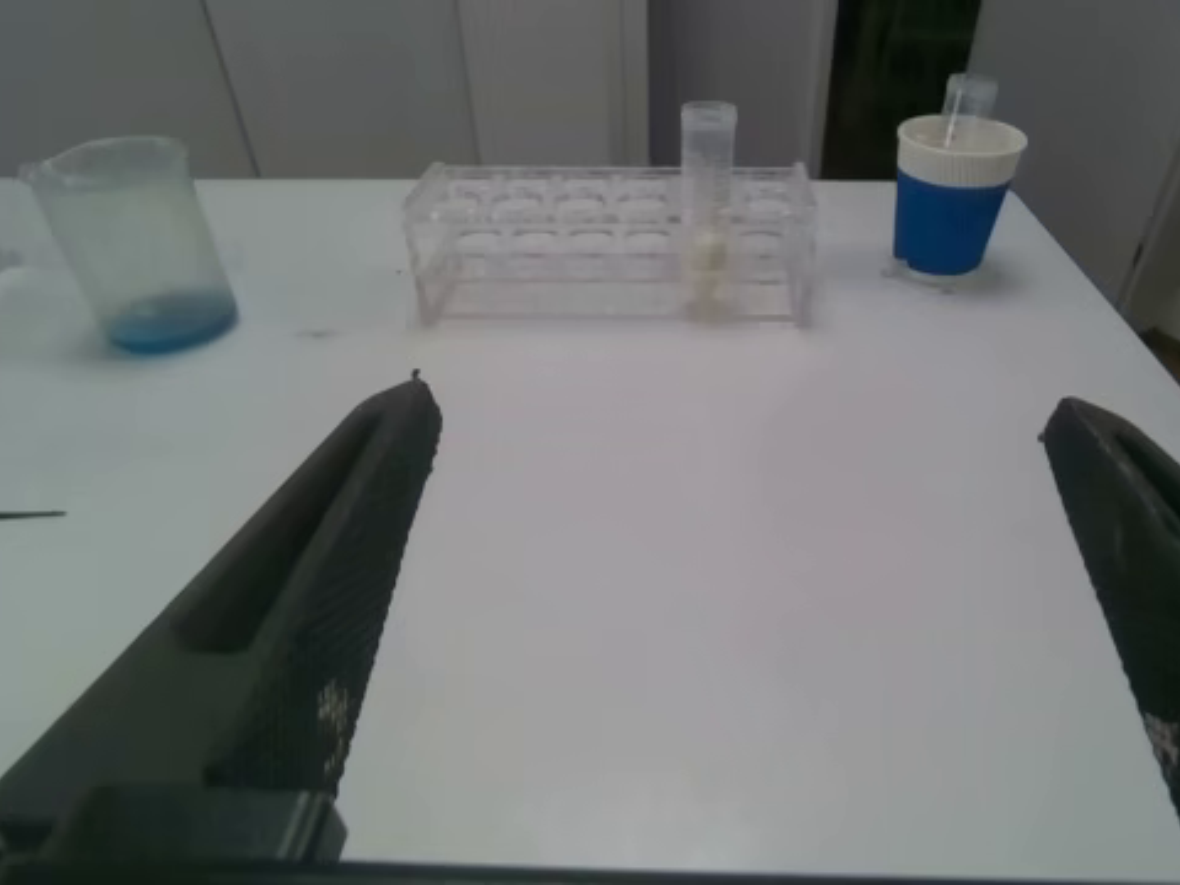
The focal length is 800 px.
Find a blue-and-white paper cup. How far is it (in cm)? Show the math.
Pixel: (957, 175)
Endpoints: (956, 273), (963, 120)
Apparent span = √((963 − 956)² + (273 − 120)²) = 153 px
Actual span ≈ 9.4 cm
Depth = focal length × actual span ÷ apparent span = 800 × 9.4 ÷ 153 = 49.2 cm
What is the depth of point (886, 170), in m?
2.369
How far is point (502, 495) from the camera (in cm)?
36.7
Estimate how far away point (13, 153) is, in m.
1.279
